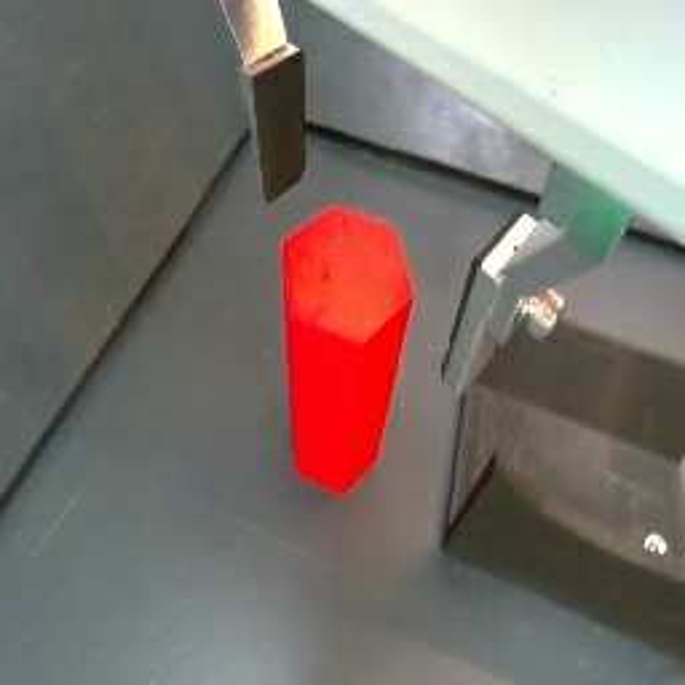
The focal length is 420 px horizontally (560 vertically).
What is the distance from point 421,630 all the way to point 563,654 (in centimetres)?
6.5

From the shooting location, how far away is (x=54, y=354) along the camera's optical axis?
0.225 meters

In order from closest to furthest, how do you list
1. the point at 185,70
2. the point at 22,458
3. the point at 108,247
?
the point at 22,458, the point at 108,247, the point at 185,70

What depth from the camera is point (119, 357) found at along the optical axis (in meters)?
0.251

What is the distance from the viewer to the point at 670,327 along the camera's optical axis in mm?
282

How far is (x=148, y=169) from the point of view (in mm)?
278

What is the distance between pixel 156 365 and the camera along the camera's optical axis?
0.250 m

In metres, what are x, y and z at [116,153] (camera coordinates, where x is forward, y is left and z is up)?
(0.262, 0.137, 0.091)

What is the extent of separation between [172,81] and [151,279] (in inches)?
4.34

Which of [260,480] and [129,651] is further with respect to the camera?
[260,480]

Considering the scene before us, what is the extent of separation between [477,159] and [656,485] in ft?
0.689

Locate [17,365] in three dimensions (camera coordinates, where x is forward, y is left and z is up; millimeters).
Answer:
(211, 162, -8)

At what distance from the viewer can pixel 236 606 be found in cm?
19.2

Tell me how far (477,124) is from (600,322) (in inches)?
5.72

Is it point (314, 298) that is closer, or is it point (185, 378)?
point (314, 298)

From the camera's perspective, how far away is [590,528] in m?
0.156

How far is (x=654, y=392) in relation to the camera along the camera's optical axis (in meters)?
0.225

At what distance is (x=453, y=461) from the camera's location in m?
0.230

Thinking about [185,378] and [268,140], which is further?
[185,378]

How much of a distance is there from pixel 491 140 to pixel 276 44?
250 millimetres

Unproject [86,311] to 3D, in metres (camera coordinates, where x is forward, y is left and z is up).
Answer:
(0.240, 0.143, 0.015)

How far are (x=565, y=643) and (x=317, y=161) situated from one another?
0.293m

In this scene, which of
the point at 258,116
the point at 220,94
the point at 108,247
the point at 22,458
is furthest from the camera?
the point at 220,94
